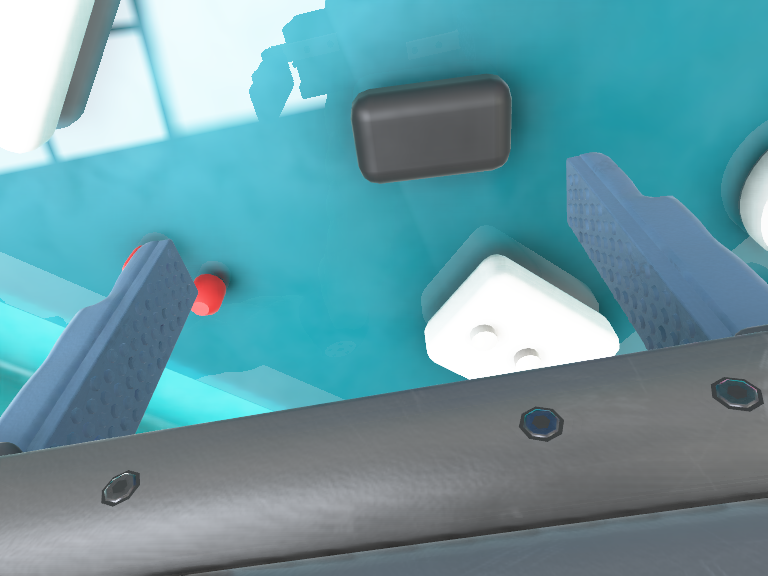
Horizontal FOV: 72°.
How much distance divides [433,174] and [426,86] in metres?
0.03

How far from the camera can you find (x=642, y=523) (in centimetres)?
4.8

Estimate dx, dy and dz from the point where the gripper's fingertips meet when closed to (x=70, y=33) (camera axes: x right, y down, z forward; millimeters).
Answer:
(-100, -68, 24)

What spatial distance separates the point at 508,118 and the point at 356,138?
5.7 cm

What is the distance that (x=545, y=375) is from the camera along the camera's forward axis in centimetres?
6.4

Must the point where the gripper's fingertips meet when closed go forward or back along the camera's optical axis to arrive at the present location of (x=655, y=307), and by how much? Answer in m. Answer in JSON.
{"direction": "back", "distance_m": 0.053}

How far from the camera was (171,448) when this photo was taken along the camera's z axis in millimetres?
68

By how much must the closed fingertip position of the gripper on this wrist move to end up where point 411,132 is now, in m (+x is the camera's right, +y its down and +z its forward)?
(0.014, -0.040, 0.042)

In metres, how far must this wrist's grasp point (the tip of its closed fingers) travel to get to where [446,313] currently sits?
0.11

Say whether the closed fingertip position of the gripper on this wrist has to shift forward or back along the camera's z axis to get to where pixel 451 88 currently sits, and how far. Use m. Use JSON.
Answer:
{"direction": "forward", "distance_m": 0.038}

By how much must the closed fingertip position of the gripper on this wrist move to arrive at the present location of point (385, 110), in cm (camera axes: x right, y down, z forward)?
(0.5, -4.7, 3.8)

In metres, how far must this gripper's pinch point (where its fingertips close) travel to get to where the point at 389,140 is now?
0.06

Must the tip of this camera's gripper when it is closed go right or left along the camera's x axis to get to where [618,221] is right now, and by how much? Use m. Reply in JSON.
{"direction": "right", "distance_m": 0.053}

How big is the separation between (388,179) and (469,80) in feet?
0.15

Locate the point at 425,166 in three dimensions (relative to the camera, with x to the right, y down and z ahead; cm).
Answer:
(1.6, -4.6, 20.2)

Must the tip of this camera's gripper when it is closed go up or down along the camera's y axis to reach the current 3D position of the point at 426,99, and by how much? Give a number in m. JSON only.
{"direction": "up", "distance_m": 0.051}

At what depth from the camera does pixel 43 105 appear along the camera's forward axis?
0.19 metres

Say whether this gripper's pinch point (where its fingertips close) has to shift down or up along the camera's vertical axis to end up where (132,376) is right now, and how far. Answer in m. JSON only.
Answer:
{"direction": "down", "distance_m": 0.037}

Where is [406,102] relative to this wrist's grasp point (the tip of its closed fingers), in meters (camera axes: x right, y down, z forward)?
(0.012, -0.050, 0.038)

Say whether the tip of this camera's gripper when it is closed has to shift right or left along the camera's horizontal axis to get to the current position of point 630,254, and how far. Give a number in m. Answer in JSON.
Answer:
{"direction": "right", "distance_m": 0.054}
